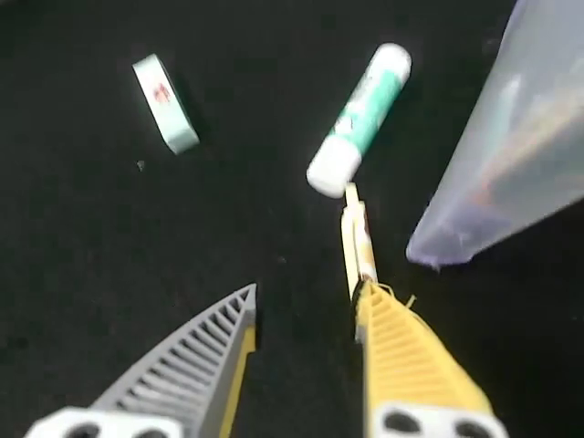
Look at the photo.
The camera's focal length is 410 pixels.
Which is farther away in this picture, point <442, 366> or point <351, 21>? Answer: point <351, 21>
does the camera sit more than 0.36 meters from point <461, 55>
Return a boolean. Answer: False
So how far is point <442, 366> from point <351, 21>, in meters? Just the number. Answer: 0.228
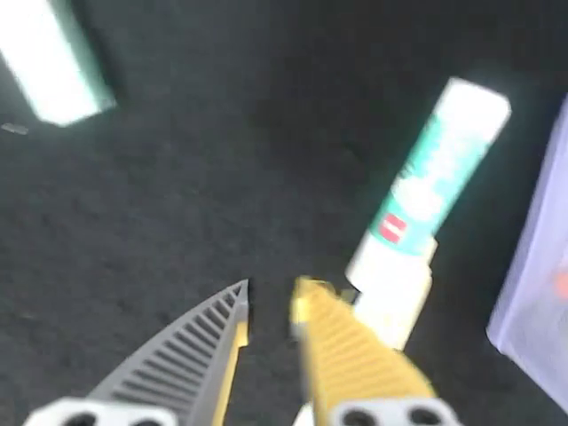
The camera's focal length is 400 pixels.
Which is farther away in this picture, point <458, 53> or point <13, 260>? Answer: point <13, 260>
does the camera sit more than 0.2 meters from point <187, 339>
Return a boolean. Answer: False
So how far is point <291, 85> from point <75, 162>, in meters? Just the number. Answer: 0.090
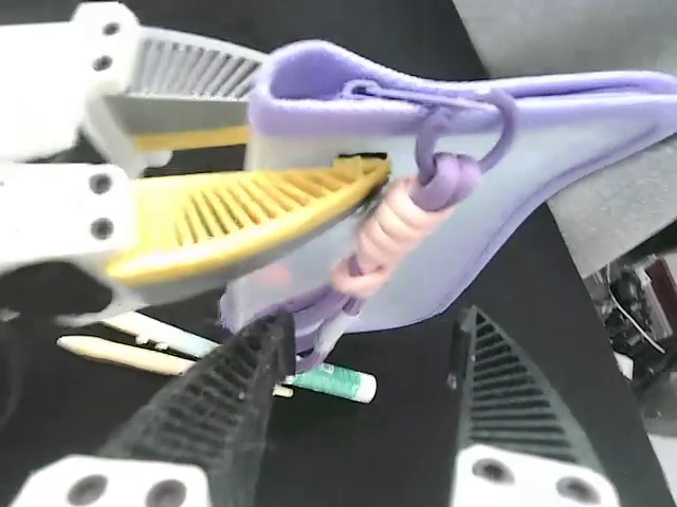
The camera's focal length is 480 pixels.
Which is farther away in this picture, point <226, 26> or point <133, 190>? Answer: point <226, 26>
does the camera sit more than 0.05 meters from point <56, 247>
Return a boolean. Answer: True
So how far is the white pen near <159, 329> from point <534, 426>, in meters? Just the number. Answer: 0.267
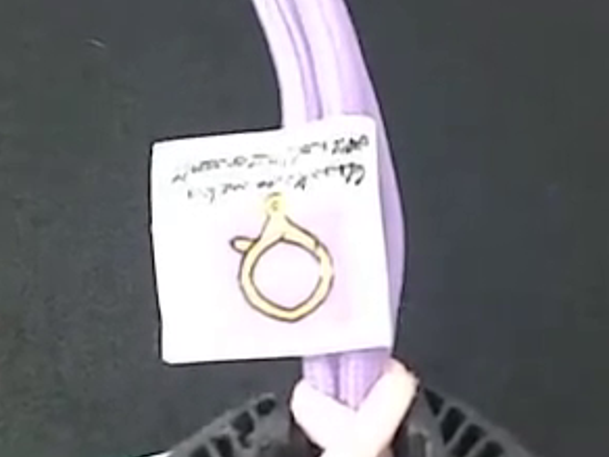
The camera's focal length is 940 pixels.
Which is farther away in this picture, point <165, 426> or point <15, 19>? Answer: point <15, 19>
does the camera sit more than 0.06 meters from point <234, 220>
Return a boolean. Answer: True
So how far is point <461, 140> from point <165, 426>, in meters? Just the number. Answer: 0.156
